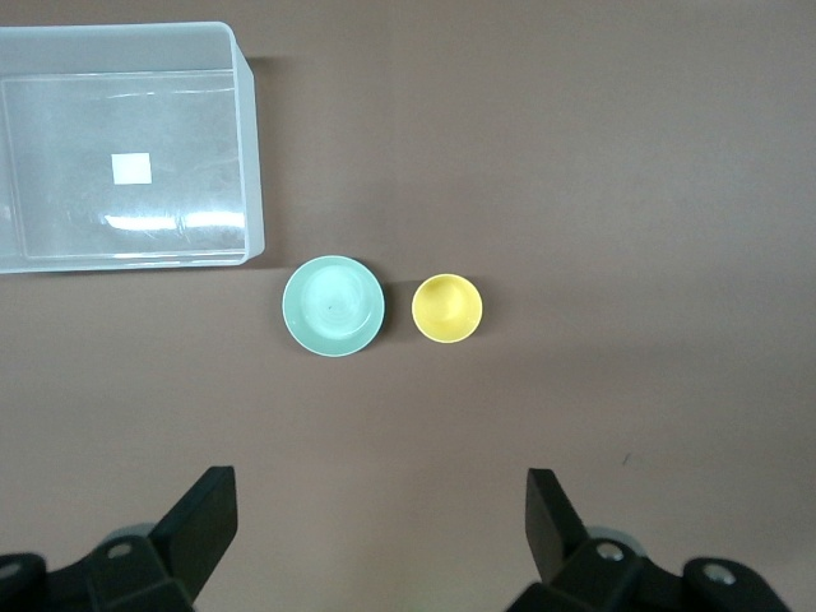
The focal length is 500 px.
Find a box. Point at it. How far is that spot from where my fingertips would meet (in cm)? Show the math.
Where the fingertips would meet: at (381, 498), depth: about 16.4 cm
Box: at (131, 171), depth: about 59.3 cm
Forward = object depth - fingertip depth = 59.3 - 16.4 = 42.9 cm
Right of the fingertips: about -32.8 cm
Down from the fingertips: about -23.2 cm
Distance = sqrt(forward^2 + right^2 + down^2) = sqrt(42.9^2 + (-32.8)^2 + (-23.2)^2) = 58.8 cm
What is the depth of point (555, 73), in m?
0.59
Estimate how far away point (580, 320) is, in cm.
63.4
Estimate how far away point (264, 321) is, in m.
0.62
